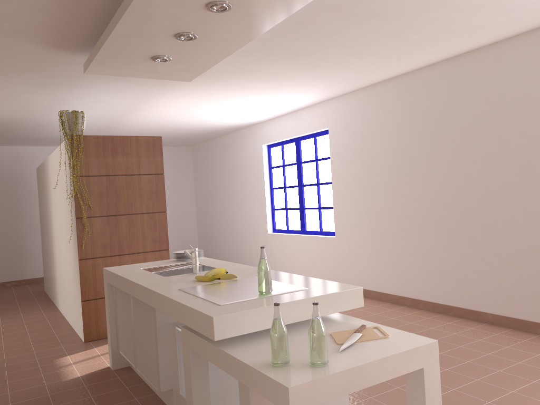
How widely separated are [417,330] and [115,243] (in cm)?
301

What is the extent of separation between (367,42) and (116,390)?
3277 millimetres

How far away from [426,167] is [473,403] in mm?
2601

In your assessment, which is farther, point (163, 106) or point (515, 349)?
point (163, 106)

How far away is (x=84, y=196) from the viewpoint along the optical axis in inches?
178

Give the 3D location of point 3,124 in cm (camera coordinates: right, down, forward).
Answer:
(-359, -105, 629)

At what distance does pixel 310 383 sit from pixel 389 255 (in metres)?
3.91

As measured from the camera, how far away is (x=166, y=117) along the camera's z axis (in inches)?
258

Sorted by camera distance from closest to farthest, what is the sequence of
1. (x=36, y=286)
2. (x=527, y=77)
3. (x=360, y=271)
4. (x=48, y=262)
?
(x=527, y=77) < (x=360, y=271) < (x=48, y=262) < (x=36, y=286)

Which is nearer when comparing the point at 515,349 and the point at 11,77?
the point at 515,349

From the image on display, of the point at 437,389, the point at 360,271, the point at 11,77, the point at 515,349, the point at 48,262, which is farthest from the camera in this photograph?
the point at 48,262

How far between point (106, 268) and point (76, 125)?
155 centimetres

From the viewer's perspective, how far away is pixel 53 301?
660cm

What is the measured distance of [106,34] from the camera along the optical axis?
3011mm

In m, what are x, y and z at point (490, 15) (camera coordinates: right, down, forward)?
(1.60, -1.36, 3.39)

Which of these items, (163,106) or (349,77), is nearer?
(349,77)

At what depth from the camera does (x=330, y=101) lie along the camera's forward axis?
603cm

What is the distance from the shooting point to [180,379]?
2750 millimetres

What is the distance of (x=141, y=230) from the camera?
480cm

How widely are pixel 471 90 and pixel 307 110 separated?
2.55m

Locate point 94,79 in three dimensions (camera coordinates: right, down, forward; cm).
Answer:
(-166, -116, 443)

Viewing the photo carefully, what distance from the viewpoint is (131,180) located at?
4.76 metres

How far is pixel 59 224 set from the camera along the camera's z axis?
5.52m
